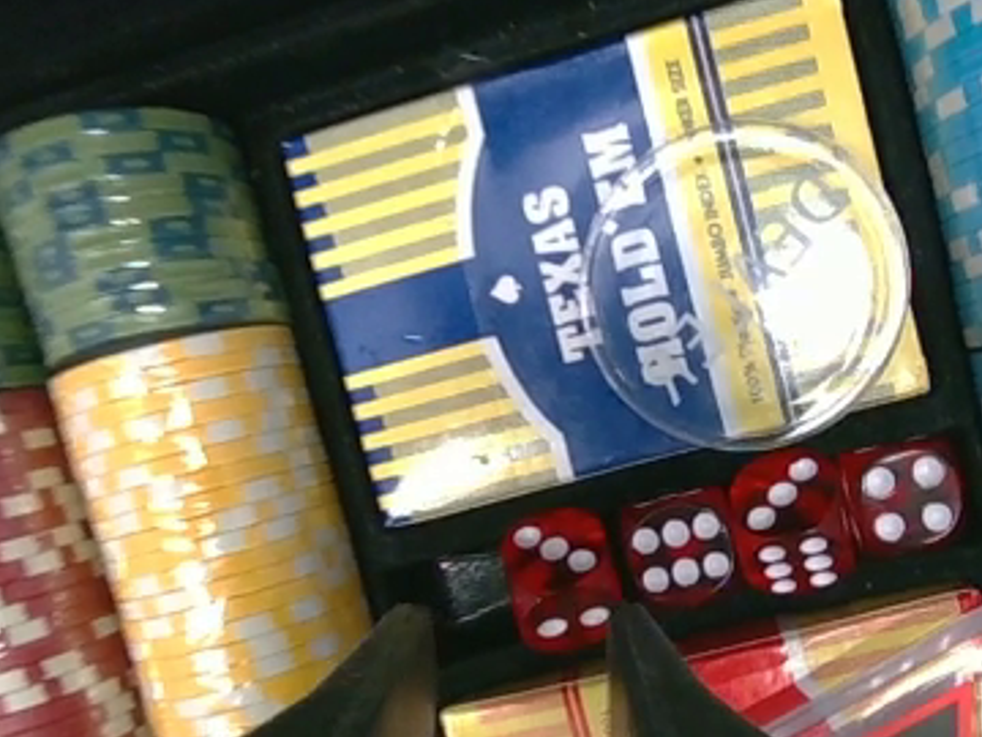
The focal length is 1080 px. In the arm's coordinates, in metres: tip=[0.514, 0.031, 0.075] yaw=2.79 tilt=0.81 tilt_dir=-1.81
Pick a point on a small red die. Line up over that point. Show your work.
Small red die: at (566, 588)
Where the gripper would land: (547, 599)
Offset right in the picture: about 0.003 m
Offset up in the picture: about 0.002 m
Picture right, in the arm's axes = (cos(yaw), sin(yaw)) = (cos(2.79), sin(2.79)) = (-0.939, 0.344)
Picture up, in the arm's axes = (-sin(yaw), cos(yaw)) = (-0.344, -0.939)
Move = offset right * picture right + offset up * picture up = 0.003 * (-0.939, 0.344) + 0.002 * (-0.344, -0.939) = (-0.004, -0.001) m
Target = tip + move = (0.514, 0.031) + (-0.004, -0.001) = (0.510, 0.030) m
Distance to move = sqrt((-0.004)^2 + (-0.001)^2) = 0.004 m
Lined up before moving (within 0.02 m)? 0.004 < 0.02, so yes
